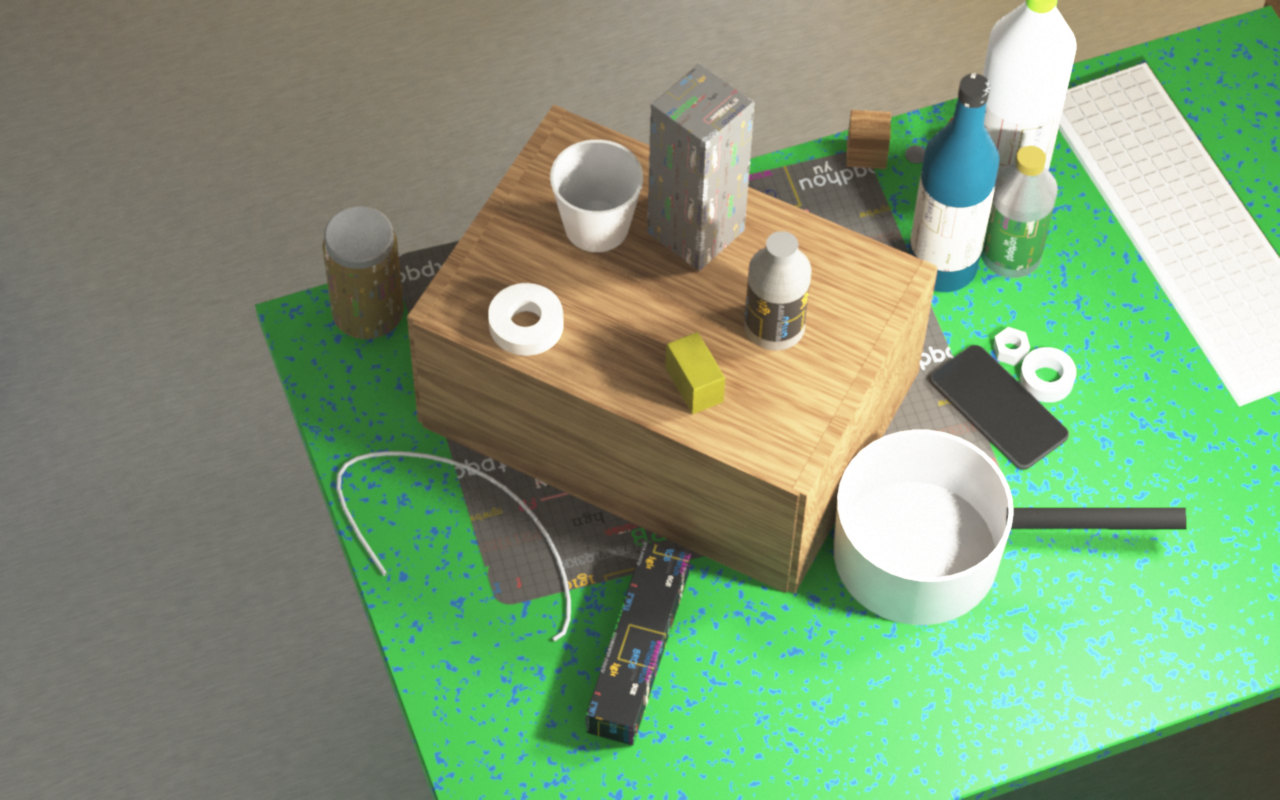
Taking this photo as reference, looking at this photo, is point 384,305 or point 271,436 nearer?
point 384,305

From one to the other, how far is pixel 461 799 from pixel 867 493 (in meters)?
0.522

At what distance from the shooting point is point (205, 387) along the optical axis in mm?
3693

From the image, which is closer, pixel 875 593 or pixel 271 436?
pixel 875 593

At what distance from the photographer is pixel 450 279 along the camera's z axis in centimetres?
271.5

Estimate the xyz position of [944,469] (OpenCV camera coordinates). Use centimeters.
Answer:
(30.6, 7.0, 278.5)

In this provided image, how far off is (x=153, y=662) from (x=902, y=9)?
1467 millimetres

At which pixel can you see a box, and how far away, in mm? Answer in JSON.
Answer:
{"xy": [699, 166], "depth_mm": 2589}

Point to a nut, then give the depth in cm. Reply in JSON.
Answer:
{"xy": [1014, 339], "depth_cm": 290.8}

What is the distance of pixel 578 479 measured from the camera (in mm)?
2774

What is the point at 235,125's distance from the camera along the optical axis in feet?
12.898

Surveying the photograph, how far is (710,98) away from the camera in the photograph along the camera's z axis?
2.582 m

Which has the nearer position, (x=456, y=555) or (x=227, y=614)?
(x=456, y=555)

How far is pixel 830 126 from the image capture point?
12.942 ft

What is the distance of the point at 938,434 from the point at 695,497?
0.835 feet

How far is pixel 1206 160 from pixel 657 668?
86.7 centimetres

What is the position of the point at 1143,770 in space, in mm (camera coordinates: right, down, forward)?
(620, 456, 3410)

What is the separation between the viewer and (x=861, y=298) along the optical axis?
2.710 metres

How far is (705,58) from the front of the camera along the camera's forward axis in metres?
4.009
